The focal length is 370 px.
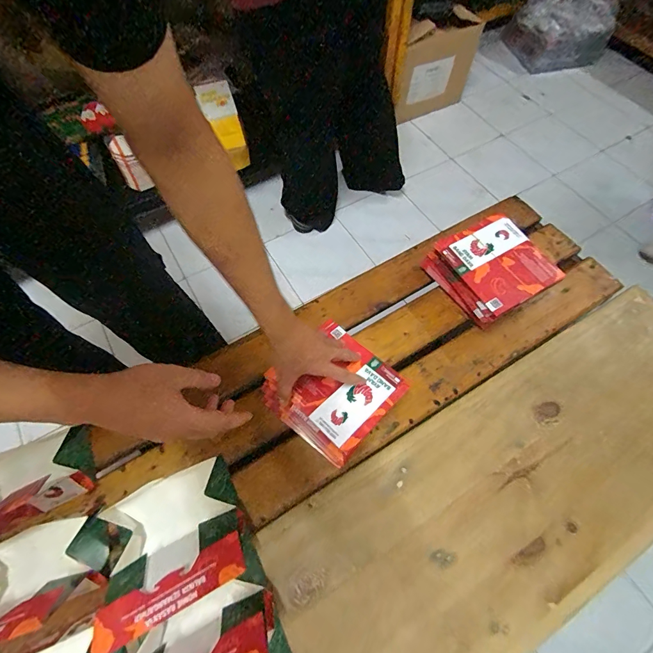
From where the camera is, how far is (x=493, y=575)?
518mm

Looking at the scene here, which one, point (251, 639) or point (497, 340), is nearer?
point (251, 639)

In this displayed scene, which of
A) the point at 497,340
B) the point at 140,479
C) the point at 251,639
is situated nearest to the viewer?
the point at 251,639

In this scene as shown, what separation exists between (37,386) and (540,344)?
2.457 feet

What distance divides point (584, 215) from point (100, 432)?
183.3cm

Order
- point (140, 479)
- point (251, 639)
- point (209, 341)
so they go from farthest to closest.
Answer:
1. point (209, 341)
2. point (140, 479)
3. point (251, 639)

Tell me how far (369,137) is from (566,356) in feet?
3.566

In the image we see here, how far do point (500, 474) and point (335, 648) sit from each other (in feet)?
1.105

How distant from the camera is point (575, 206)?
157.2 cm

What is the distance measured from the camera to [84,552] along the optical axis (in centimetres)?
53.3

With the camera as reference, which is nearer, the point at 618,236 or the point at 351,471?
the point at 351,471

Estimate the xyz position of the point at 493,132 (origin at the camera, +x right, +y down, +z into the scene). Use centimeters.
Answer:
(78.9, -91.6, 175.7)

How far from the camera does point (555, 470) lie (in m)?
0.588

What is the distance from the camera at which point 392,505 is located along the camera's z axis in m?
0.562

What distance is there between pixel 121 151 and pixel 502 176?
5.245 feet

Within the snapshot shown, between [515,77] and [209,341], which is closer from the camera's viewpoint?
[209,341]

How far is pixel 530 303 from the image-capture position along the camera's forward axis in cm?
73.8

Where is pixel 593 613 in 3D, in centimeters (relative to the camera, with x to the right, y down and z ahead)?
(64.1, 69.0, 89.5)

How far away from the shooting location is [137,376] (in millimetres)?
368

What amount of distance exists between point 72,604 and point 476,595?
0.554 meters

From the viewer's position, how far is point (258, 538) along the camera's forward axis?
53.8 centimetres

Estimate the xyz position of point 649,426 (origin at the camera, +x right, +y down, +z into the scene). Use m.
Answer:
(0.538, 0.166, 0.621)

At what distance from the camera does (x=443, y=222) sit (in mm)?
1434
